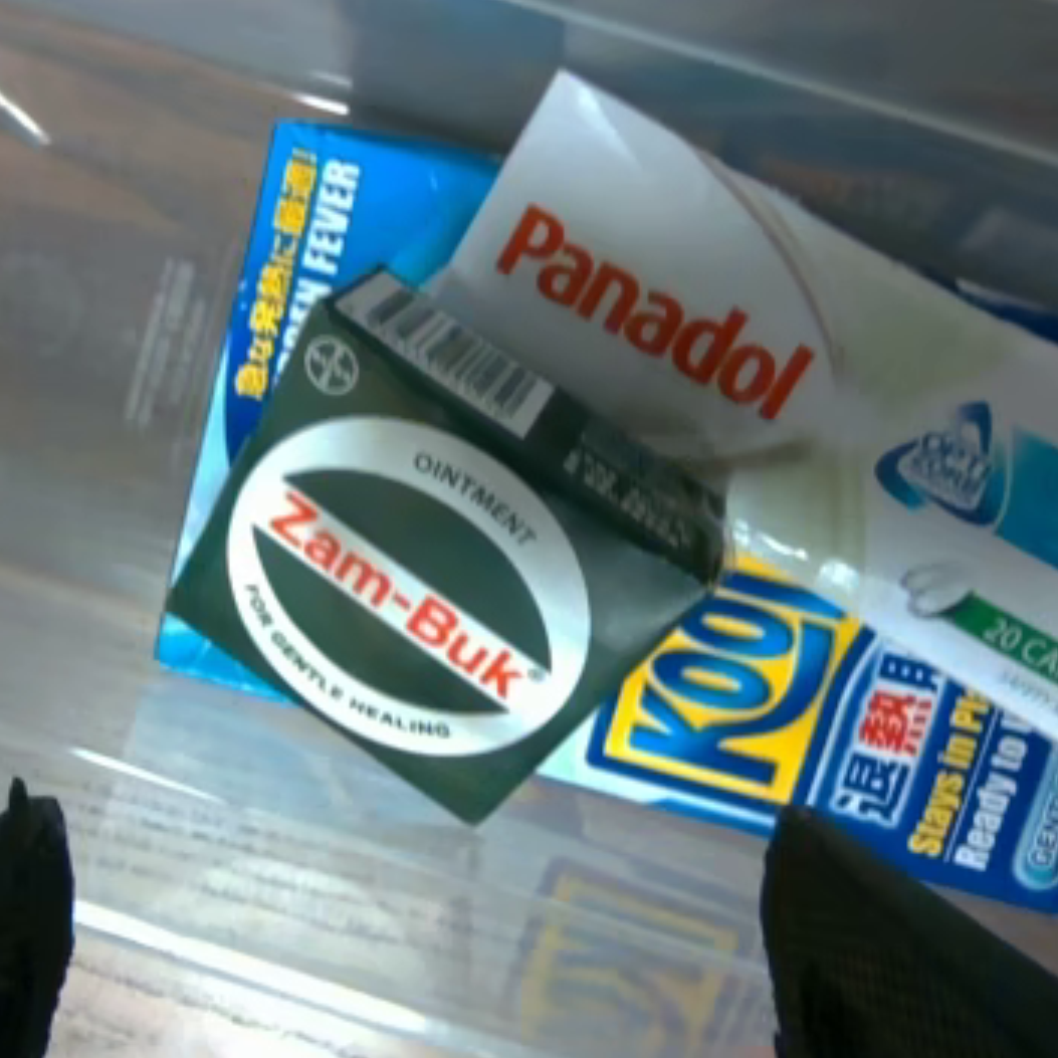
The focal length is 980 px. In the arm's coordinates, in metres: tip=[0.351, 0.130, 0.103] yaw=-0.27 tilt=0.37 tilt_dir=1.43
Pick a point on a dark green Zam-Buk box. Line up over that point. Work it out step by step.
Dark green Zam-Buk box: at (456, 556)
Spot straight below the gripper: (431, 749)
Offset right in the picture ≈ 0.004 m
Offset up in the picture ≈ 0.028 m
Picture right, in the arm's axes = (cos(yaw), sin(yaw)) = (cos(-0.27), sin(-0.27)) = (0.964, -0.267)
Picture up, in the arm's axes = (-sin(yaw), cos(yaw)) = (0.267, 0.964)
Move = offset right × picture right + offset up × picture up = 0.004 × (0.964, -0.267) + 0.028 × (0.267, 0.964) = (0.011, 0.026) m
New position = tip + move = (0.351, 0.130) + (0.011, 0.026) = (0.362, 0.156) m
Length of the move = √(0.011² + 0.026²) = 0.028 m
Lined up already (within 0.02 m)? 0.028 ≥ 0.02, so no
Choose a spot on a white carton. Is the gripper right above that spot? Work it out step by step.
White carton: at (1005, 498)
Spot straight below the gripper: (431, 749)
Offset right in the picture ≈ 0.084 m
Offset up in the picture ≈ 0.036 m
Picture right, in the arm's axes = (cos(yaw), sin(yaw)) = (cos(-0.27), sin(-0.27)) = (0.964, -0.267)
Picture up, in the arm's axes = (-sin(yaw), cos(yaw)) = (0.267, 0.964)
Move = offset right × picture right + offset up × picture up = 0.084 × (0.964, -0.267) + 0.036 × (0.267, 0.964) = (0.091, 0.012) m
New position = tip + move = (0.351, 0.130) + (0.091, 0.012) = (0.442, 0.142) m
Length of the move = √(0.091² + 0.012²) = 0.092 m
Lined up (within 0.02 m)? 0.092 ≥ 0.02, so no
